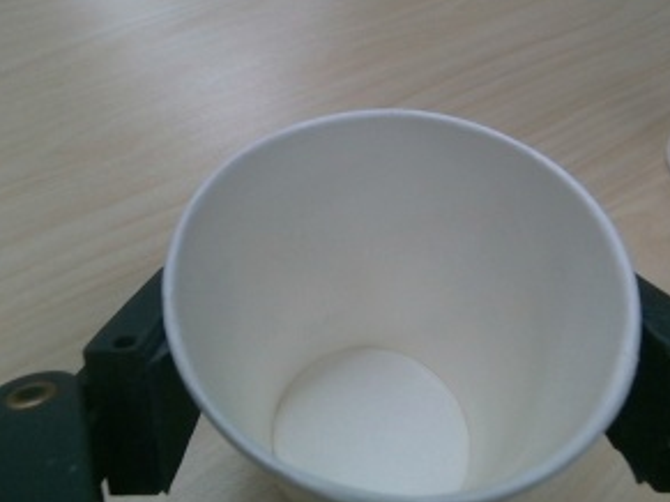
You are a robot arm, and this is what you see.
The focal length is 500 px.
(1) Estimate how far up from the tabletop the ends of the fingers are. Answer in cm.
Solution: 4.9 centimetres.
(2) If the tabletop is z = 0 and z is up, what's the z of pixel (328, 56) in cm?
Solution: 0.0 centimetres.
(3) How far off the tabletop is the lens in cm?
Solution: 14.3 centimetres.
